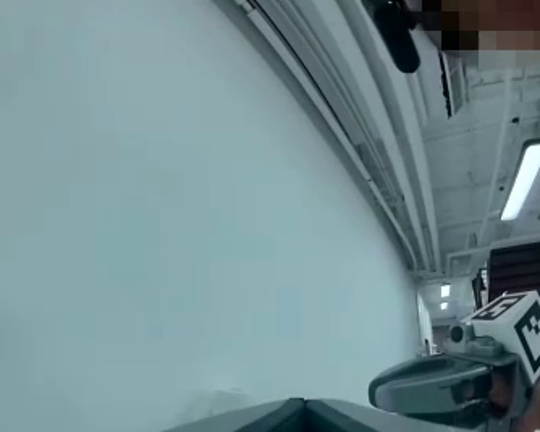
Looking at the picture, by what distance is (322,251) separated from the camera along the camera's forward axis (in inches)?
41.42

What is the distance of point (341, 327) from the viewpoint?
3.387ft

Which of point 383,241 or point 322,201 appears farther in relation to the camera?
point 383,241

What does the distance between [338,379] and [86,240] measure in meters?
1.038

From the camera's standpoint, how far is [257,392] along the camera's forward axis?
523 mm

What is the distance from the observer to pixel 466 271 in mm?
3746

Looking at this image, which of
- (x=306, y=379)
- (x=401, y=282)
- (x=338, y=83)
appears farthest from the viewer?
(x=401, y=282)

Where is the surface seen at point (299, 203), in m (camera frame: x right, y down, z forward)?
(0.119, -0.054, 0.994)

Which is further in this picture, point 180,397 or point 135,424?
point 180,397

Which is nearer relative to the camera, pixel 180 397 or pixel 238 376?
pixel 180 397

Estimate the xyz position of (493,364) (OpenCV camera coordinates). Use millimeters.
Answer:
(189, 115, 128)

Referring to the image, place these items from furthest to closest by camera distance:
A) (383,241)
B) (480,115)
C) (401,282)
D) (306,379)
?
(401,282) > (383,241) > (480,115) > (306,379)

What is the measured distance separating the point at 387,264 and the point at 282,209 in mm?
1751

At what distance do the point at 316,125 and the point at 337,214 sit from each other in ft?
1.721

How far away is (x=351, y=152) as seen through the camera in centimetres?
154.5

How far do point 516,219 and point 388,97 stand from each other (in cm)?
271.8

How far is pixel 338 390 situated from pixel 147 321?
2.945ft

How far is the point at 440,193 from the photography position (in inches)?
92.85

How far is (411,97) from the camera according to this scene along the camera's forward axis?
119.5 cm

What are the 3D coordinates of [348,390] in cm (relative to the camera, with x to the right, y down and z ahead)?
(36.6, 82.5, 92.5)

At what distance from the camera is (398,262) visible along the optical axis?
2.756 m

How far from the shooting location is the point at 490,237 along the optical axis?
9.043 ft

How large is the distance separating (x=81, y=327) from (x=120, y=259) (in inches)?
5.15
